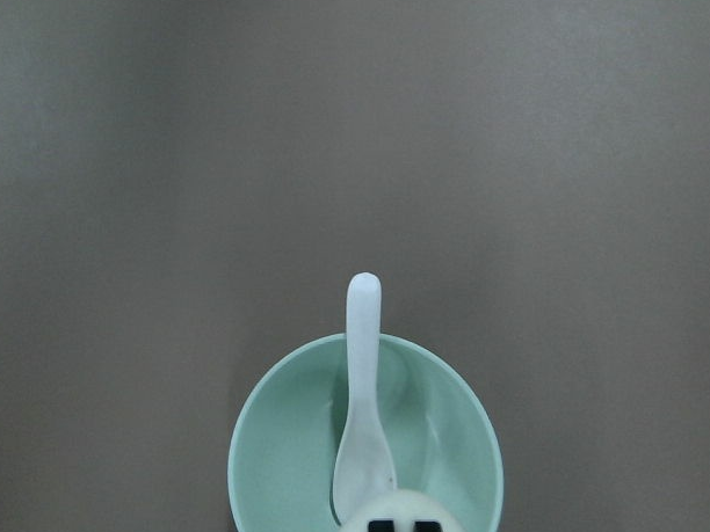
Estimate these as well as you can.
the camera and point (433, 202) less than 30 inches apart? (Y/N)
Y
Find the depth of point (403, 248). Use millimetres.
332 millimetres
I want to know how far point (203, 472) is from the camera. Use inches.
12.8 inches
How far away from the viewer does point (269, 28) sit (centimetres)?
37.8 centimetres
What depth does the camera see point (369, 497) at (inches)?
11.6 inches
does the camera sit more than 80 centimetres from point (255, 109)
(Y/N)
N
